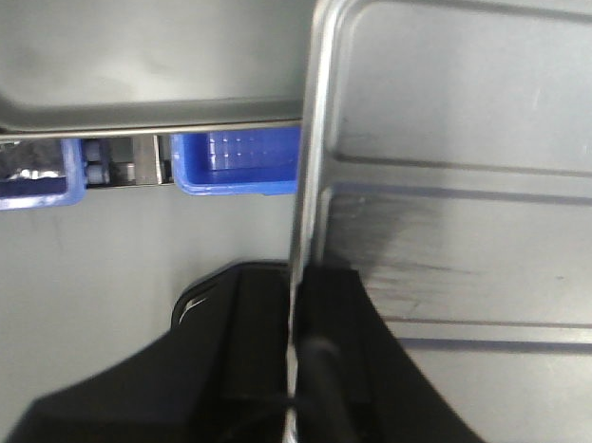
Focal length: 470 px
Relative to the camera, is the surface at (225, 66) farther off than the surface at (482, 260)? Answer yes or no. yes
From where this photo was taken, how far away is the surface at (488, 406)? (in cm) roughly 15.8 centimeters
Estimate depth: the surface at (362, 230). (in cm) roughly 13.9 centimeters
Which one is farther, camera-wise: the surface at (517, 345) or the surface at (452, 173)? the surface at (517, 345)
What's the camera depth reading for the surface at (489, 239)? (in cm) roughly 14.4 centimeters
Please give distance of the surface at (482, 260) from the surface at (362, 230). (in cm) roughly 3.8 centimeters
